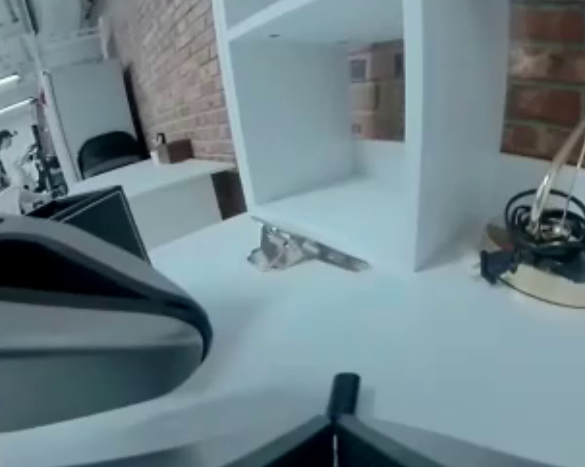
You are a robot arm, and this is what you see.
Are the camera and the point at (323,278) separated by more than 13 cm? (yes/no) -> yes
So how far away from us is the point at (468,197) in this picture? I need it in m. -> about 0.289 m
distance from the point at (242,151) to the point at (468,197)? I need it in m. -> about 0.303 m
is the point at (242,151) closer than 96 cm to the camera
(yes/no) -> yes
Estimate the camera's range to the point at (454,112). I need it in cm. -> about 22.3 cm
